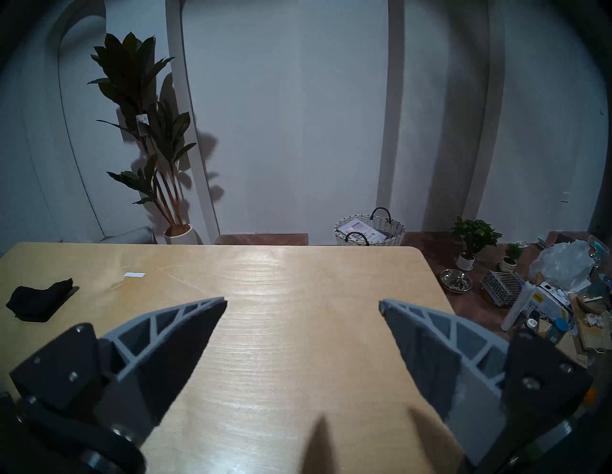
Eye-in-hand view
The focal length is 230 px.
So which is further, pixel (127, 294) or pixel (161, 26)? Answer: Pixel (161, 26).
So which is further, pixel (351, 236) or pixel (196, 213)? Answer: Pixel (196, 213).
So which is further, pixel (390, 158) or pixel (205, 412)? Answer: Pixel (390, 158).
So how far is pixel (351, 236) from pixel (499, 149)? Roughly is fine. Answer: 122 cm.
